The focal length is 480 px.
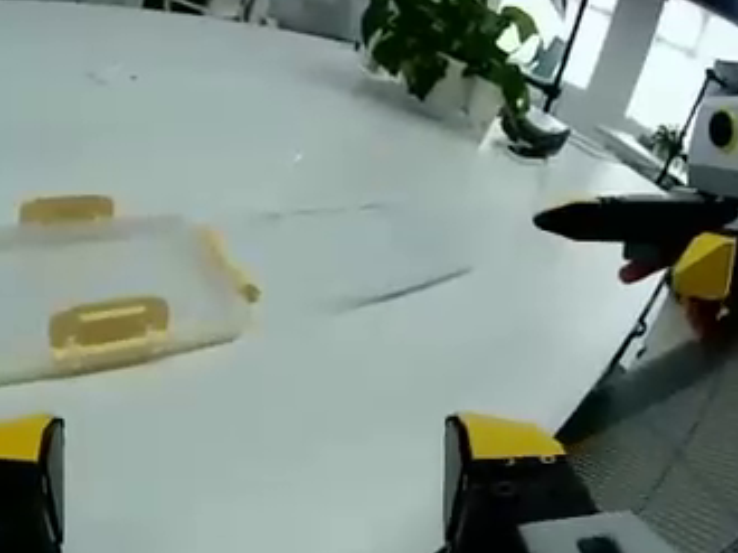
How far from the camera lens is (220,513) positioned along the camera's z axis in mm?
172

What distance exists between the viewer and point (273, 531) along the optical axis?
6.93 inches

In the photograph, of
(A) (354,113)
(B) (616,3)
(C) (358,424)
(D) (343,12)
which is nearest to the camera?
(C) (358,424)

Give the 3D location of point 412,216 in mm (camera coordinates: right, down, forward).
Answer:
(45, -60, 480)

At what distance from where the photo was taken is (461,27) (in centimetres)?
78.2

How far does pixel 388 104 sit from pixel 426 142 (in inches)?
6.90

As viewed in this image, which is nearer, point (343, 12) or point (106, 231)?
point (106, 231)

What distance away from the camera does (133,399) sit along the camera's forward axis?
0.643 feet

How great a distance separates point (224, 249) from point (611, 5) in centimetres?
602.3

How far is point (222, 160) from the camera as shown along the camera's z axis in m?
0.422

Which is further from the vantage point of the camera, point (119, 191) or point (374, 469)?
point (119, 191)

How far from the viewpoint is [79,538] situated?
0.442 ft

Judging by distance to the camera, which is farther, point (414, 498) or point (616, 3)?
point (616, 3)

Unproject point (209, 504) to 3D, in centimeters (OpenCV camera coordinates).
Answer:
(-6.1, 9.8, 17.4)

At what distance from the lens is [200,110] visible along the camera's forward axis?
502 mm

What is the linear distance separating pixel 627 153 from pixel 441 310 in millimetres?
3813

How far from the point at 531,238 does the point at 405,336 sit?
313mm

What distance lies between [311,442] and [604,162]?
144.3cm

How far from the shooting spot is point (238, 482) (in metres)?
0.188

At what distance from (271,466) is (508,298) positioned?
28.1 centimetres

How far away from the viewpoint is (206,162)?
407 mm

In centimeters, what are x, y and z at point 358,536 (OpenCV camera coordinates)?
(0.1, 11.6, 18.9)

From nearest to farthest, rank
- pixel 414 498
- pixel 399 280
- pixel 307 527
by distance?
pixel 307 527 → pixel 414 498 → pixel 399 280
